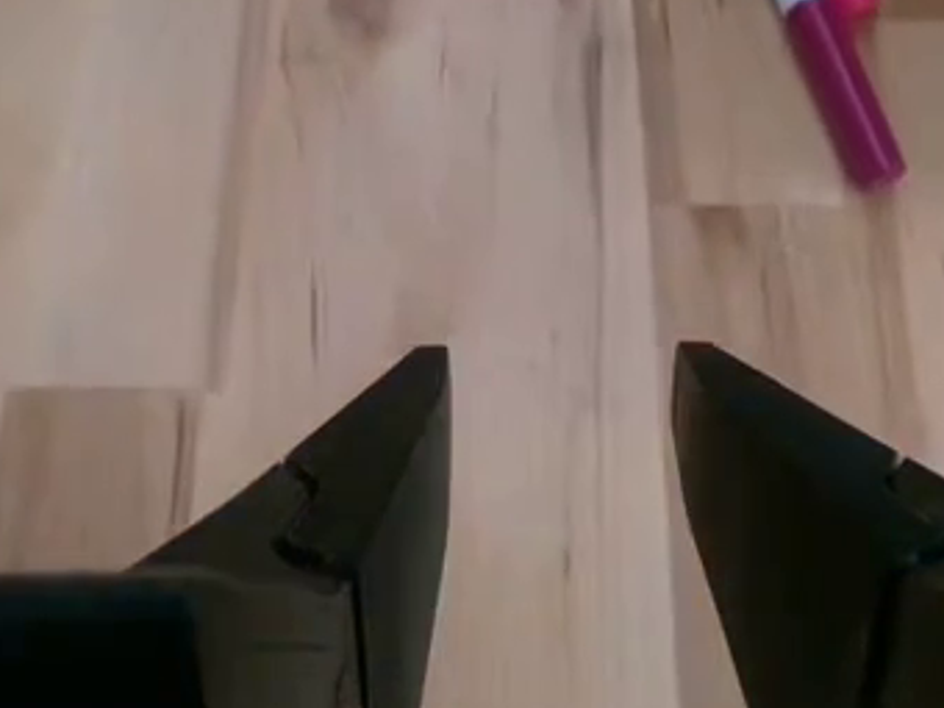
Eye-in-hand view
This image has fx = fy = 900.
Q1. What vertical correction in the tool frame aligns the tool tip with the magenta marker, in cm?
A1. up by 0.6cm

Q2. Sideways distance, fingertips to the magenta marker?
A. right by 7.2cm
B. left by 7.2cm
A2. A. right by 7.2cm

Q3. What is the distance between the camera and the magenta marker?
A. 19.7cm
B. 9.2cm
A3. A. 19.7cm

